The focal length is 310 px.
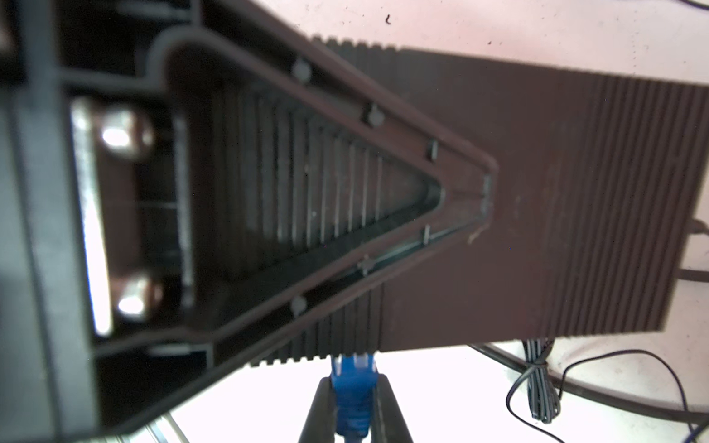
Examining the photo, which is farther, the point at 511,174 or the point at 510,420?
the point at 510,420

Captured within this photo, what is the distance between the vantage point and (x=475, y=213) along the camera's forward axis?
67 millimetres

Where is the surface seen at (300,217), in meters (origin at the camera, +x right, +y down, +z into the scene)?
(-0.011, -0.001, 0.060)

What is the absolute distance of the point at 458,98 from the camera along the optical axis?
6.5 centimetres

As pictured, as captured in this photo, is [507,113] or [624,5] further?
[624,5]

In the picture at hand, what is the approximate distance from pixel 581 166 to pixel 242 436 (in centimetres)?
28.2

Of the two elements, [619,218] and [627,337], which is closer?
[619,218]

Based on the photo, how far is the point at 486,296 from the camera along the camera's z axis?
0.255 ft

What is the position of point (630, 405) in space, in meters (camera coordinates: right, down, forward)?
(0.166, 0.104, 0.187)

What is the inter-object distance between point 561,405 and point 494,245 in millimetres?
190

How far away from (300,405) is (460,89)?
242 mm

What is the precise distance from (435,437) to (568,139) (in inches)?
8.32

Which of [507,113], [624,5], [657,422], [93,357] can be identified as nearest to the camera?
[93,357]

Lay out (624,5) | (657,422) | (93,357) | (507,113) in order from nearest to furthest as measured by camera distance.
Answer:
(93,357) → (507,113) → (657,422) → (624,5)

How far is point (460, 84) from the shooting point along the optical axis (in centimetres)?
6.5

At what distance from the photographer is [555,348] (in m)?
0.202

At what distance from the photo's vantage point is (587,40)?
216 millimetres

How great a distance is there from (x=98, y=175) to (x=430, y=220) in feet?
0.176

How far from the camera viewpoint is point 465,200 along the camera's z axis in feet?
0.216

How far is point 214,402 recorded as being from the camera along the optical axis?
252 millimetres

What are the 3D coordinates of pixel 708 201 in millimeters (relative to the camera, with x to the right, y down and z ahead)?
(219, -12, 192)

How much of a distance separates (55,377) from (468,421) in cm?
23.3

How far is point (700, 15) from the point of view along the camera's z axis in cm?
20.2
